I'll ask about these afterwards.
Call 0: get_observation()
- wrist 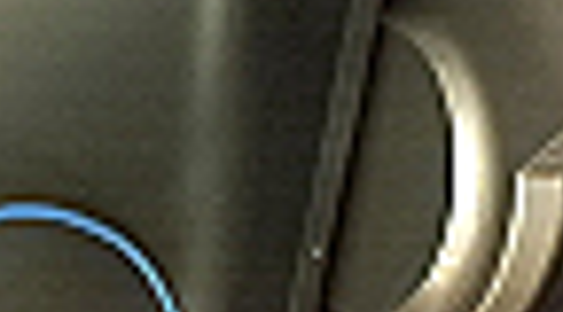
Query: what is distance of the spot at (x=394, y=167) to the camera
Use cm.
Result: 21.9 cm
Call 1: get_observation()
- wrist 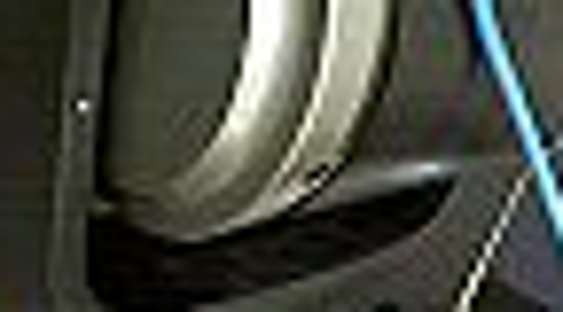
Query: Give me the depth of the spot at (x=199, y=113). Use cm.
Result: 15.7 cm
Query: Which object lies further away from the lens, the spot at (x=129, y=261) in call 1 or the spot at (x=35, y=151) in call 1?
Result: the spot at (x=129, y=261) in call 1
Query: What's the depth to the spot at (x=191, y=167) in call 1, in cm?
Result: 16.1 cm
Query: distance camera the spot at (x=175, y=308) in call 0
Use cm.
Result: 24.7 cm
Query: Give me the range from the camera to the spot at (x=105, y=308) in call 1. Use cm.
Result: 20.3 cm
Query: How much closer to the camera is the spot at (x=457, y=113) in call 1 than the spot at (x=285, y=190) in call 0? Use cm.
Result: 5.2 cm
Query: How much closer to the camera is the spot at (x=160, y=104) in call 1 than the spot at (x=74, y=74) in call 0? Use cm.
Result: 5.4 cm
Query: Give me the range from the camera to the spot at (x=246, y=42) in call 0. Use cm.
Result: 23.8 cm
